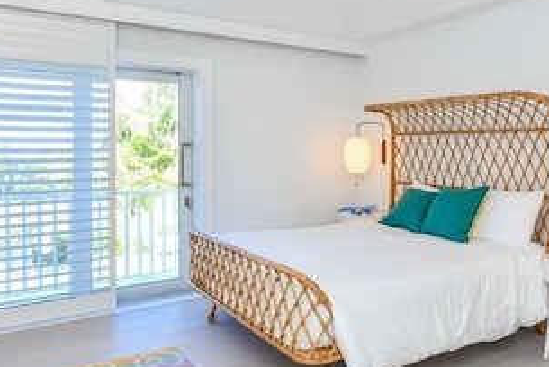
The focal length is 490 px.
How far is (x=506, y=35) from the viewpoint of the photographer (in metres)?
3.78

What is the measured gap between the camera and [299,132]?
514 centimetres

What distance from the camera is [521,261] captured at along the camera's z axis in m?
3.11

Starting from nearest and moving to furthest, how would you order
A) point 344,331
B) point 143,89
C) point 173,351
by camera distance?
point 344,331
point 173,351
point 143,89

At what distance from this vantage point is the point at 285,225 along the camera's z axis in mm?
5151

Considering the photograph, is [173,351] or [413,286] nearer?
[413,286]

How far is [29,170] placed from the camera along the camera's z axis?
380cm

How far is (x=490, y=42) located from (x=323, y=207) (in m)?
2.41

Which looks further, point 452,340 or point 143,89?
point 143,89

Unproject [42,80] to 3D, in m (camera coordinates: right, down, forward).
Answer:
(-1.76, -0.80, 3.83)

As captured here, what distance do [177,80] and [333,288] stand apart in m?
2.90

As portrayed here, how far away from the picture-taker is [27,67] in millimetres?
3764

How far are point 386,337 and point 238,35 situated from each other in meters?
3.06

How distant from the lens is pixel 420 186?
451cm

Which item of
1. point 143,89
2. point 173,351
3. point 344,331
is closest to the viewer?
point 344,331

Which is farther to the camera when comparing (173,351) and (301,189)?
(301,189)

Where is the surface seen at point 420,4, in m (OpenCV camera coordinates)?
(1.27, -1.56, 4.08)

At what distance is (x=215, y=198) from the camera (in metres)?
4.70

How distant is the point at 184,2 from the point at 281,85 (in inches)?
52.3

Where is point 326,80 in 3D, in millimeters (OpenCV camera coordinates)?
(580, -1135, 5239)

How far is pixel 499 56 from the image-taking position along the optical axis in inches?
152

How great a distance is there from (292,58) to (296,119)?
637 millimetres

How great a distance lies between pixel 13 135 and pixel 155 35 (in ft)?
4.71
